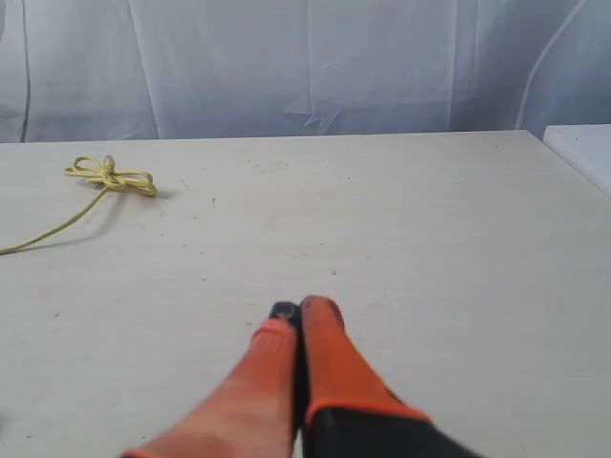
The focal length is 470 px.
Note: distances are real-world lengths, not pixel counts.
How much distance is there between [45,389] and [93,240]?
18.2 cm

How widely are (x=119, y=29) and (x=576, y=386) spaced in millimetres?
682

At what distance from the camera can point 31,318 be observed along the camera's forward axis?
1.214 ft

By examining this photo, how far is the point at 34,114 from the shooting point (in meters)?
0.754

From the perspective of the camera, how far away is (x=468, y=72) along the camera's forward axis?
2.298 ft

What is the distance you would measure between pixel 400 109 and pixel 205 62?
0.995 ft

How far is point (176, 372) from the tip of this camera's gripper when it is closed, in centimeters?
23.8

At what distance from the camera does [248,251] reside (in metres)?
0.450

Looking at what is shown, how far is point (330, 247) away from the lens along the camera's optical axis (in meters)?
0.455

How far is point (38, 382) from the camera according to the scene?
1.043 feet

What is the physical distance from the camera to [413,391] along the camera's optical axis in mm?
316

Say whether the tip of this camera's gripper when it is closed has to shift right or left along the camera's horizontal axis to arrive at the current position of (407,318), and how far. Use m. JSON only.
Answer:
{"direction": "right", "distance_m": 0.082}

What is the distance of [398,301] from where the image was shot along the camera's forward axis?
15.39 inches

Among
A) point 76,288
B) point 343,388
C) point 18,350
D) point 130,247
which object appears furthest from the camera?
point 130,247

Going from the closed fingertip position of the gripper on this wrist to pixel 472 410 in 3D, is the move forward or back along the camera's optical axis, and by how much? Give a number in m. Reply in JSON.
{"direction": "forward", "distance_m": 0.184}

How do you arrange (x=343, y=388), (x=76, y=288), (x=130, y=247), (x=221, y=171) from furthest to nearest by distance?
(x=221, y=171), (x=130, y=247), (x=76, y=288), (x=343, y=388)

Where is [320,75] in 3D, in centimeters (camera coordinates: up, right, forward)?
(20.0, 2.4, 70.7)

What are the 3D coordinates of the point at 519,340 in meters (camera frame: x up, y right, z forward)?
(-0.098, 0.160, 0.354)

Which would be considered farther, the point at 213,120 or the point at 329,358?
the point at 213,120

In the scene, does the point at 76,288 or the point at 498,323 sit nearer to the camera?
the point at 498,323

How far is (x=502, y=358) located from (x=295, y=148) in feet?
1.308

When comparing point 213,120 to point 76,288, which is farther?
point 213,120

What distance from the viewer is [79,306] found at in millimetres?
381

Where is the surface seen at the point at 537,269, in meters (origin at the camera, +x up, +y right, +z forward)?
(-0.054, 0.208, 0.424)

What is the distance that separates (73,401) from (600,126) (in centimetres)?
69.0

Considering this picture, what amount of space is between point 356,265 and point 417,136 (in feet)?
1.035

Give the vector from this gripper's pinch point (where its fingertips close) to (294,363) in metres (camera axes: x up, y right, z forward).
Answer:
(0.003, -0.001, -0.032)
